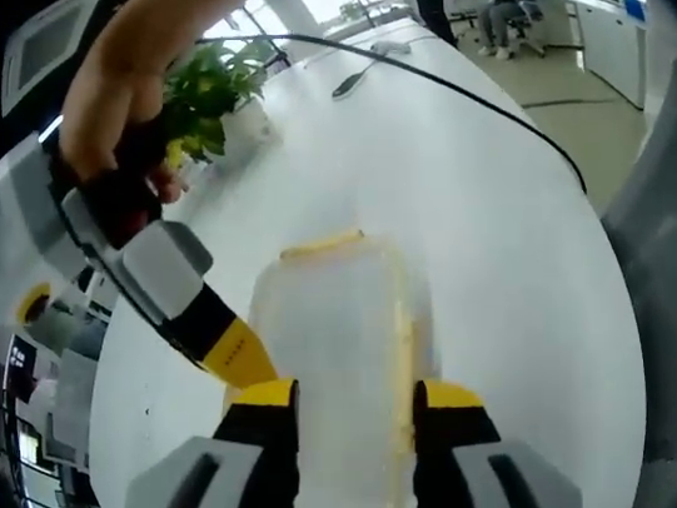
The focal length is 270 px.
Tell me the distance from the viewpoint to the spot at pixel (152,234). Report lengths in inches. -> 2.9 inches.
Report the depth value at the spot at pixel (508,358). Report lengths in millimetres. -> 136 millimetres.
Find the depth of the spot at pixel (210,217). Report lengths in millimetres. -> 503 millimetres.
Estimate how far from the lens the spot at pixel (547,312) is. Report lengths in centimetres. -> 13.5 centimetres.
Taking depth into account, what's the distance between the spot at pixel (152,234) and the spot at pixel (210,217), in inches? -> 18.8 inches.
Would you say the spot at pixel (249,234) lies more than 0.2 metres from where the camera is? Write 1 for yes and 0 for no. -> 1
